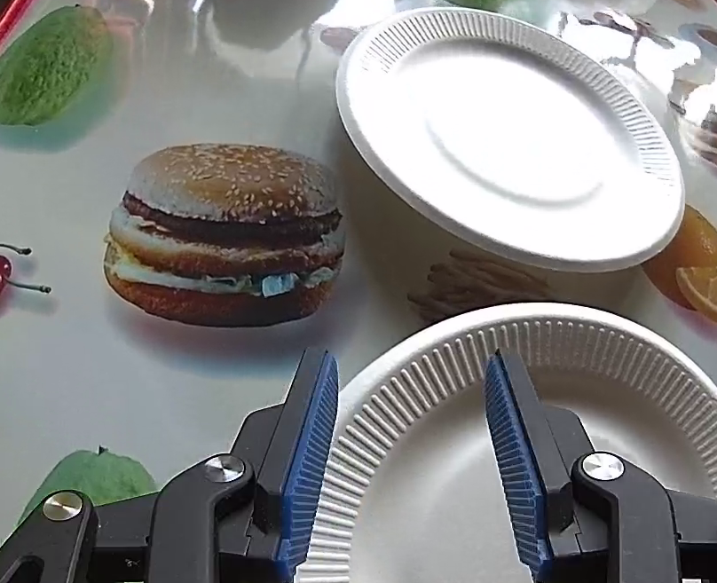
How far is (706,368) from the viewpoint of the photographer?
206 millimetres

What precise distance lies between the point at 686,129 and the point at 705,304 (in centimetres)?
12.5

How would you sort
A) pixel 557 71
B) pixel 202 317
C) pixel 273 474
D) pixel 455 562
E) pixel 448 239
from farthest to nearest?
pixel 557 71 > pixel 448 239 > pixel 202 317 > pixel 455 562 > pixel 273 474

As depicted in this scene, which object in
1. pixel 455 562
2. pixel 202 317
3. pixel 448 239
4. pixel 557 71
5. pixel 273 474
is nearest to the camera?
pixel 273 474

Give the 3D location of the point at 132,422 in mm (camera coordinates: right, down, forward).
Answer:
(-77, 46, 172)

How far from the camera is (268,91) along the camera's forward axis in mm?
242

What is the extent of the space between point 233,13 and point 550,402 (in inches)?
9.77

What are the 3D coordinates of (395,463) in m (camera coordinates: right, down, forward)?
(0.011, 0.056, 0.170)

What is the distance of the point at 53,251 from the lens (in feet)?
0.630

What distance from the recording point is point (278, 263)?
20.5 cm

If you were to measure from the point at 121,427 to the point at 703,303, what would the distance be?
25.1 cm

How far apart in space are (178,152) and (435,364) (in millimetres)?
139

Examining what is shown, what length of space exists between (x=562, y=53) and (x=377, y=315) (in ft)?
0.643

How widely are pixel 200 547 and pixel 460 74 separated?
251 millimetres

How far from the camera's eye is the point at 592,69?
0.897ft

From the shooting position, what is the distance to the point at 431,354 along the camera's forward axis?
17.7 cm

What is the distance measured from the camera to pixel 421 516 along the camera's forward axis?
0.168m

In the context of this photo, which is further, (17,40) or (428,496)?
(17,40)

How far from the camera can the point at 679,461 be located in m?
0.175

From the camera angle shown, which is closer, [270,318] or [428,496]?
[428,496]

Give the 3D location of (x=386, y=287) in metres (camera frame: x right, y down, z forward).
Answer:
(0.011, -0.001, 0.207)

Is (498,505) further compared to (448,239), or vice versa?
(448,239)

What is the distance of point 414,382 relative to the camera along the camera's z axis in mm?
175
